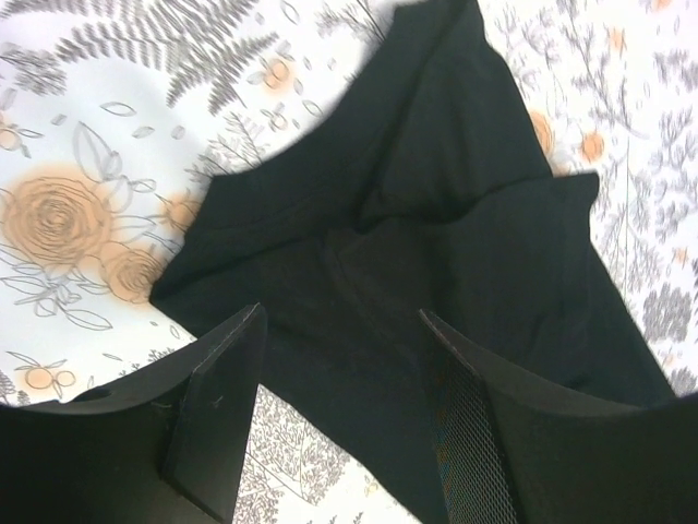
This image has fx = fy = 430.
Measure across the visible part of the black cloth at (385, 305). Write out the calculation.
Actual size ≈ 23.1 cm
Opposite edges: (268, 387), (572, 176)
Size in pixels = sqrt((572 - 268)^2 + (387 - 176)^2) = 370 px
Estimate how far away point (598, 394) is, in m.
0.342
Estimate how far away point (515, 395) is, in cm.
7.5
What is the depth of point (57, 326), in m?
0.202
